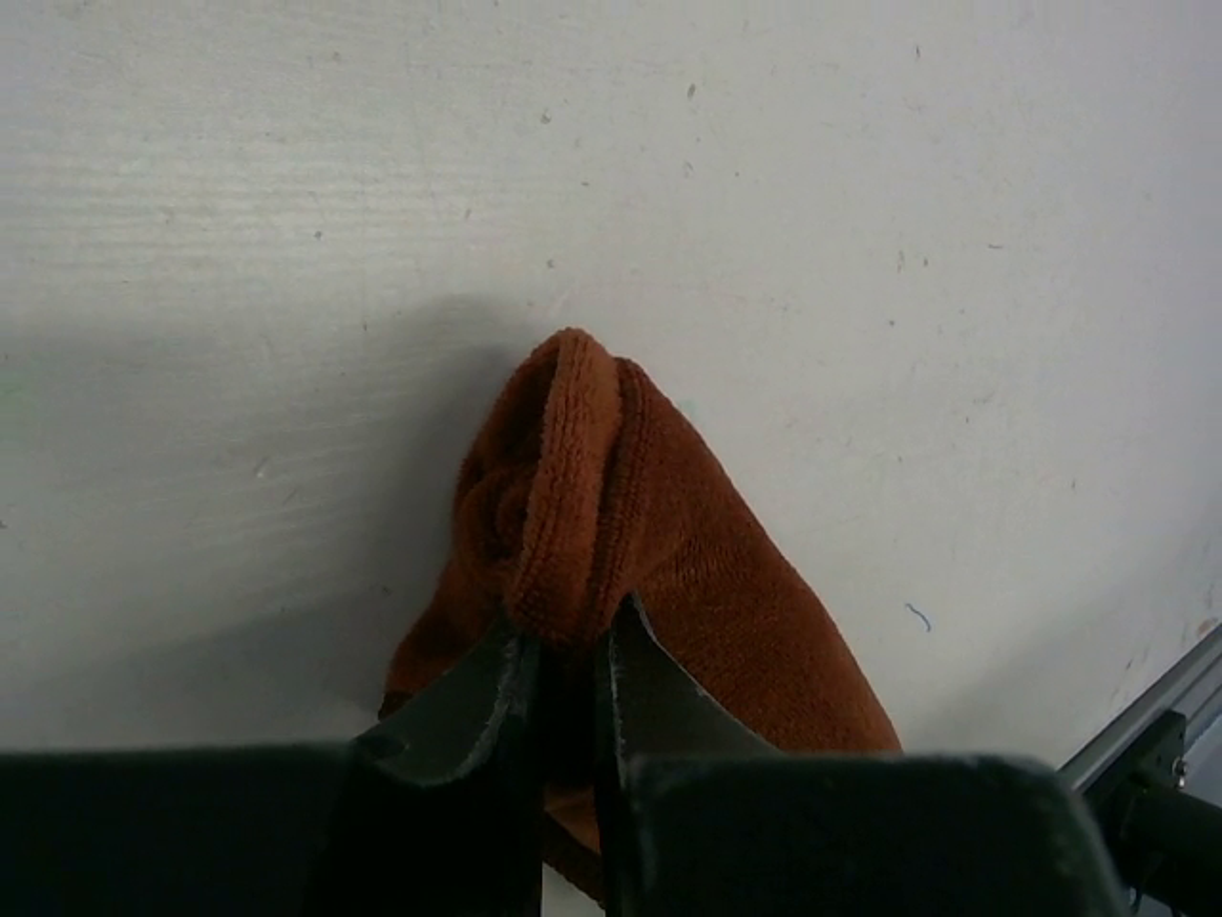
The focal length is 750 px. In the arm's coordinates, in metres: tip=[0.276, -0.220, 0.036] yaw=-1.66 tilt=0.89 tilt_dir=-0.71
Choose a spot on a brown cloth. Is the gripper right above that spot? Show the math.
Brown cloth: pixel (592, 497)
Going straight down, the gripper lands at: (513, 555)
Gap right in the picture ≈ -0.012 m (measured in the arm's xy plane; from this camera angle, the point appears right of the landing spot)
Gap up in the picture ≈ 0.023 m
Picture right, in the arm's axes = (cos(yaw), sin(yaw)) = (cos(-1.66), sin(-1.66)) = (-0.089, -0.996)
Picture up, in the arm's axes = (-sin(yaw), cos(yaw)) = (0.996, -0.089)
Move = gap right × picture right + gap up × picture up = -0.012 × (-0.089, -0.996) + 0.023 × (0.996, -0.089) = (0.024, 0.010) m
New position = tip + move = (0.276, -0.220) + (0.024, 0.010) = (0.300, -0.210) m
Length of the move = √(0.024² + 0.010²) = 0.026 m
Lined up (within 0.02 m)? 0.026 ≥ 0.02, so no
